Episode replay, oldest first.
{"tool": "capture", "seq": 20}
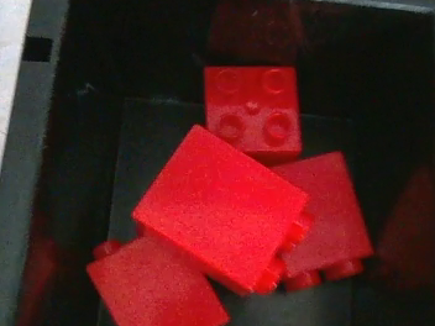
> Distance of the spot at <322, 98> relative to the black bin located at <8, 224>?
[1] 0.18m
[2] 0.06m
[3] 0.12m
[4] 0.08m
3
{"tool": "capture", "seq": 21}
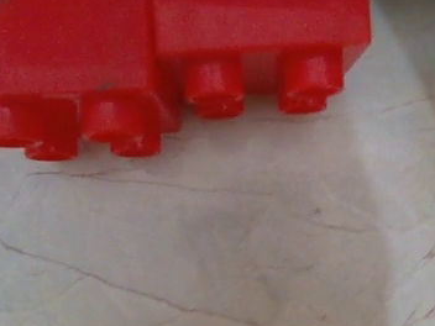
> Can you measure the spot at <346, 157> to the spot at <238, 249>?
0.03m
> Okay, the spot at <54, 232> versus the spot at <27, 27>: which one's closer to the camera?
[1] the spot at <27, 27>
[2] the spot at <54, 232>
1
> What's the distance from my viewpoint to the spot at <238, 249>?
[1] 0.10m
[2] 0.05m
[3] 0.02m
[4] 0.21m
1
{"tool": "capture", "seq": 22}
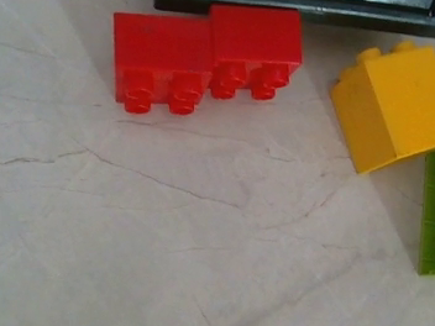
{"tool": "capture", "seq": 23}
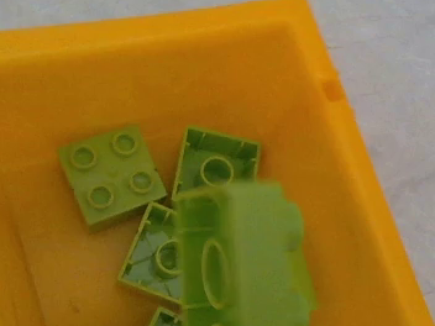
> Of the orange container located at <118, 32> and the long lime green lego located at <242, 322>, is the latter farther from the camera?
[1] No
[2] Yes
1
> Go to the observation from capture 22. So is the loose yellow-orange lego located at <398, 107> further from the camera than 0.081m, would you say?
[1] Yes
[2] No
1
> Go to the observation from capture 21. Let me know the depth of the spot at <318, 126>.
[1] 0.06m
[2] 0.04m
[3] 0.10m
3
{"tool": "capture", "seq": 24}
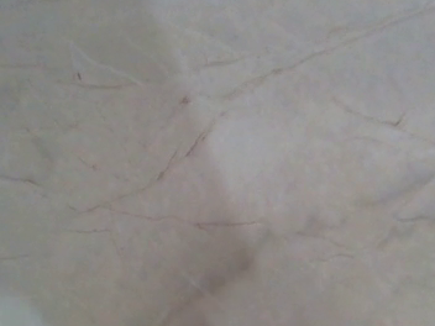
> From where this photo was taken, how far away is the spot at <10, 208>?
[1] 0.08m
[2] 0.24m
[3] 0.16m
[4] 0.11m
4
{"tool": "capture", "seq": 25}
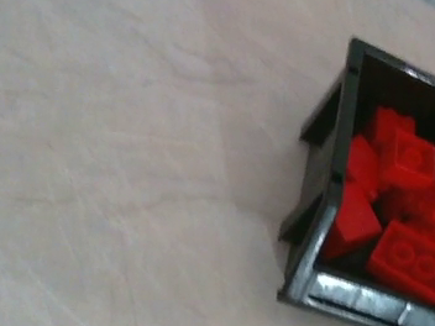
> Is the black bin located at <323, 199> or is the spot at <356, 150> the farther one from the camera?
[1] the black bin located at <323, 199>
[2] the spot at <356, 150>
2
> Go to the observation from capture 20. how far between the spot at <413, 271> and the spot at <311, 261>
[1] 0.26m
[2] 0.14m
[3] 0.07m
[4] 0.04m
4
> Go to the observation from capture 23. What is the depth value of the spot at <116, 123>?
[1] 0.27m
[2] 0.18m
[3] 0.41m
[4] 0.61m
2
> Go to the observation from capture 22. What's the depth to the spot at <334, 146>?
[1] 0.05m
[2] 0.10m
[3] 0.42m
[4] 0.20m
4
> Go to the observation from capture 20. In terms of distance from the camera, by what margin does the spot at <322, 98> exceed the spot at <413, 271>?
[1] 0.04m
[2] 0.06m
2
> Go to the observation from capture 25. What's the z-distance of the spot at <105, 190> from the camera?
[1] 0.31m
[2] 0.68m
1
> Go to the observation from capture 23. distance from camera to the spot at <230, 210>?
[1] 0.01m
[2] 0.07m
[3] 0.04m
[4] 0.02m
2
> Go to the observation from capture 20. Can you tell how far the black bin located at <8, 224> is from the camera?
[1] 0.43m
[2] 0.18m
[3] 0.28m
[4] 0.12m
4
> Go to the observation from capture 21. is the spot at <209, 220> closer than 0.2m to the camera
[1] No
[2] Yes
2
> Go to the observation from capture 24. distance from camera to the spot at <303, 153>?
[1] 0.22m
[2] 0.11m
2
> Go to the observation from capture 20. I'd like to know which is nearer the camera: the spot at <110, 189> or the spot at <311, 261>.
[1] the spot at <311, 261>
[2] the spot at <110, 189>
1
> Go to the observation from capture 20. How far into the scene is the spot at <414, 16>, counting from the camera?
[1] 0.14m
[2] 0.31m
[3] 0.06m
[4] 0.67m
1
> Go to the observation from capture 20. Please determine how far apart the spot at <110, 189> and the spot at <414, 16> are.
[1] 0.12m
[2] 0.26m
1
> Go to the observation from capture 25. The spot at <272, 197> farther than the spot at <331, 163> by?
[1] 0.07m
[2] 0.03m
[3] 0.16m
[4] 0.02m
1
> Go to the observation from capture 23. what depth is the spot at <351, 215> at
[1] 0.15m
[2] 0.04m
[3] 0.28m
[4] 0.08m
1
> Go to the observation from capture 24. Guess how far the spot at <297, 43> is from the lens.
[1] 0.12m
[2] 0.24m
1
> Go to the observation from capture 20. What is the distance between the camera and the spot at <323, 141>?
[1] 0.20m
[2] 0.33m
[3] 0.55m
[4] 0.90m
1
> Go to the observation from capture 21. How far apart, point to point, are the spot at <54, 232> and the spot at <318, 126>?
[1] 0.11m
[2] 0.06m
2
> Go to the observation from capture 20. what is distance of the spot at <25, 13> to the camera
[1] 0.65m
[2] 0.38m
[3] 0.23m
3
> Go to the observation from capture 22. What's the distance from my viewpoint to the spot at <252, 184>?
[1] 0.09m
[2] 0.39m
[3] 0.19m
3
